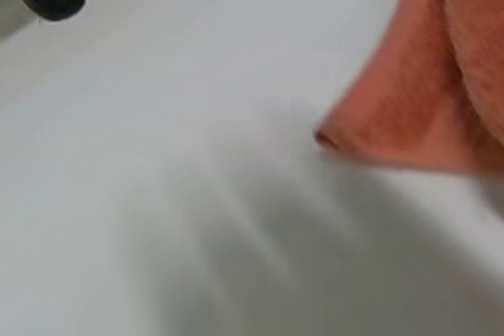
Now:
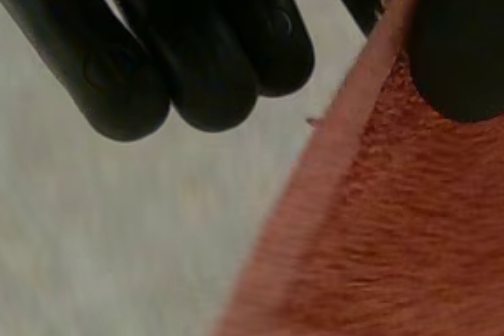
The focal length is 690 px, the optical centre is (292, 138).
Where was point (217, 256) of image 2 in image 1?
out of view
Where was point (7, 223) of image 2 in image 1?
out of view
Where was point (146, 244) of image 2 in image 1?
out of view
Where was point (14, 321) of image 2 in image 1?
out of view
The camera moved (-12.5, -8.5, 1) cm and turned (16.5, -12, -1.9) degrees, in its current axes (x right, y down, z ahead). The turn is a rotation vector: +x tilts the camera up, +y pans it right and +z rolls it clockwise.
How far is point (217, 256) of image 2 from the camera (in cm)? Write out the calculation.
Same point in image 1: out of view, so can't triangulate
Depth ~ 64.1 cm
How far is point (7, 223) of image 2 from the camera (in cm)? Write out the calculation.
Same point in image 1: out of view, so can't triangulate
Depth ~ 59.6 cm
